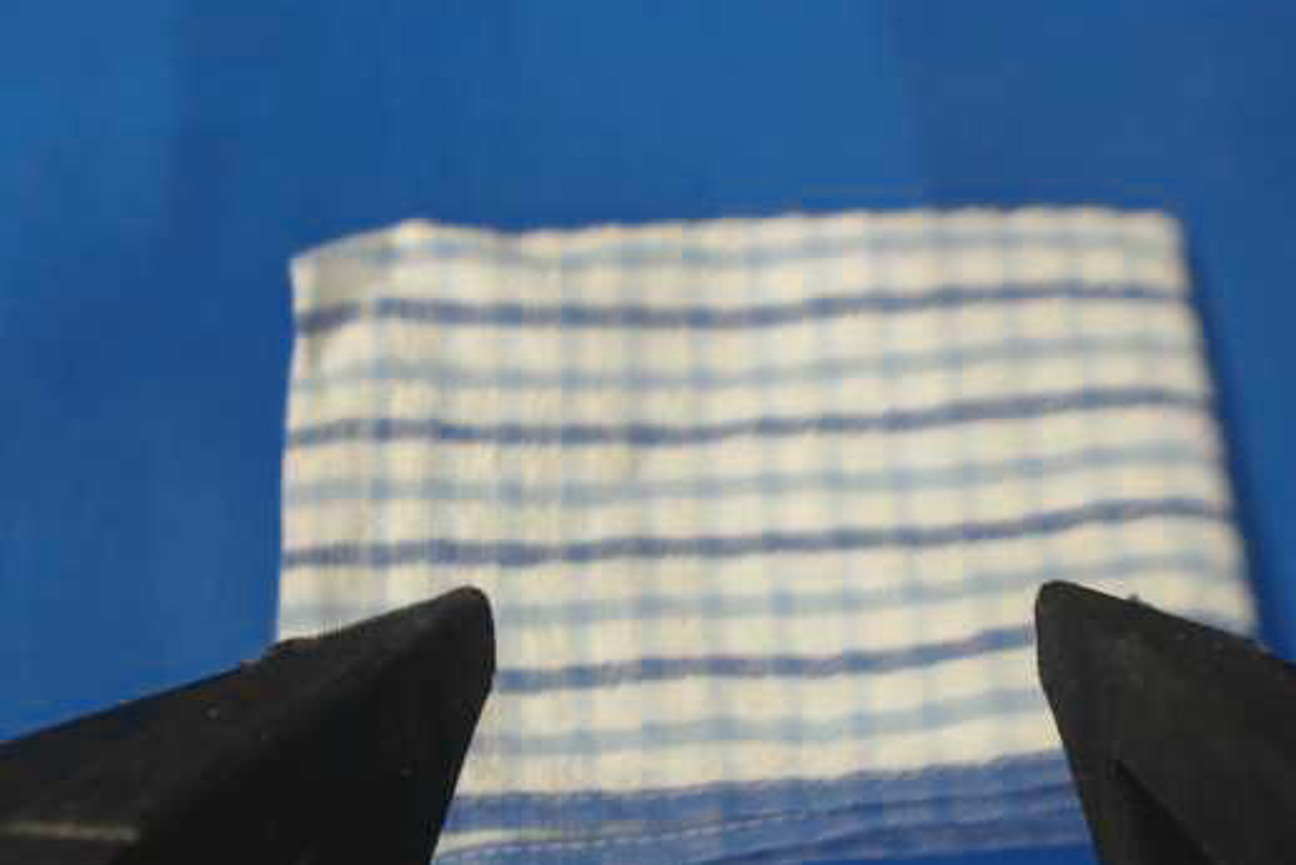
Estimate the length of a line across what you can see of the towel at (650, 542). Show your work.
Real size ≈ 18.3 cm
Edges: (282, 589), (1222, 471)
Apparent size = √((1222 - 282)² + (589 - 471)²) = 947 px
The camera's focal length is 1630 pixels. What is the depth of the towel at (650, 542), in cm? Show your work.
Distance = focal length × real size / apparent size = 1630 × 18.3 / 947 = 31.5 cm
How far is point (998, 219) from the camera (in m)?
0.346
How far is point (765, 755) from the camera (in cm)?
29.6
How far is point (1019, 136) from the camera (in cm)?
38.1
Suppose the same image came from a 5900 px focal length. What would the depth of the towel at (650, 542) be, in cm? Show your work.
Distance = focal length × real size / apparent size = 5900 × 18.3 / 947 = 114.0 cm
